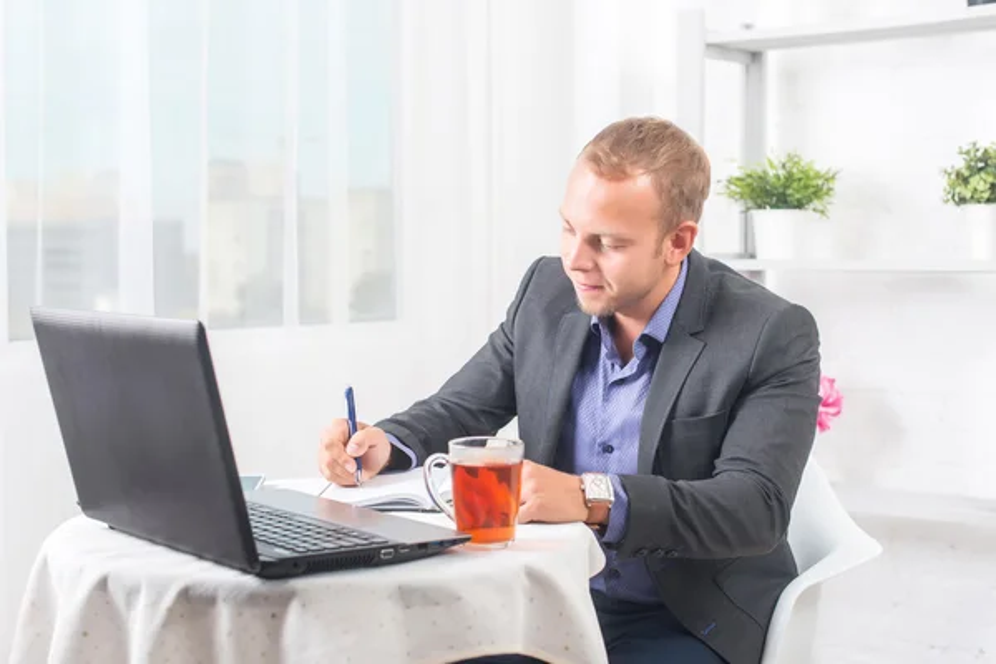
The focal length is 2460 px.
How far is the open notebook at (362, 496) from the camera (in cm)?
316.1
